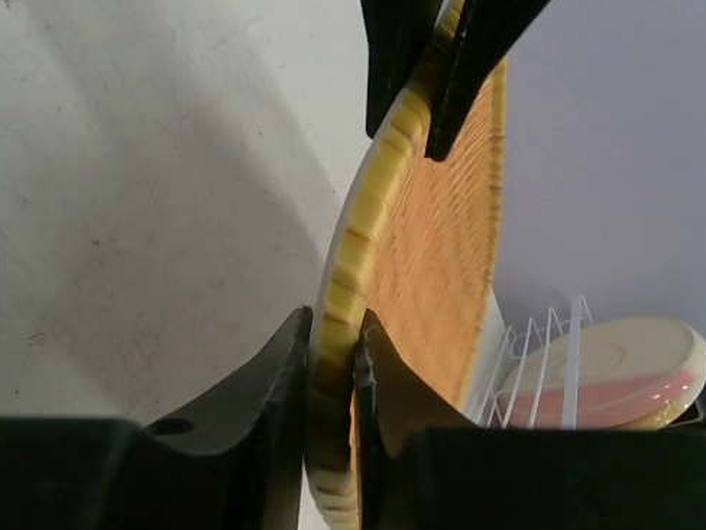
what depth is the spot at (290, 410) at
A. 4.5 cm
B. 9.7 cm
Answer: B
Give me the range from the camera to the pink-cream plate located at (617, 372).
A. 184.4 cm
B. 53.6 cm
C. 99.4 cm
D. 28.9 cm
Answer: B
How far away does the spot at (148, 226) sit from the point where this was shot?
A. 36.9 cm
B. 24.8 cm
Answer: B
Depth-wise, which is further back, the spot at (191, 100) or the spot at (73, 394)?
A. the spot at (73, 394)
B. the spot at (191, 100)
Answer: B
